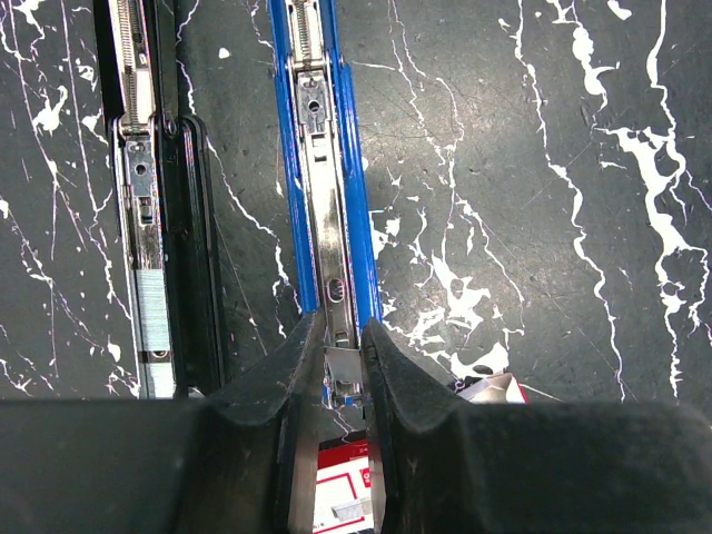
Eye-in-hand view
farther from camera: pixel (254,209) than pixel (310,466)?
Yep
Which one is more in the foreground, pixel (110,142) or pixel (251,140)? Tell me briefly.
The nearer one is pixel (110,142).
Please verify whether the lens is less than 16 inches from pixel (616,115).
Yep
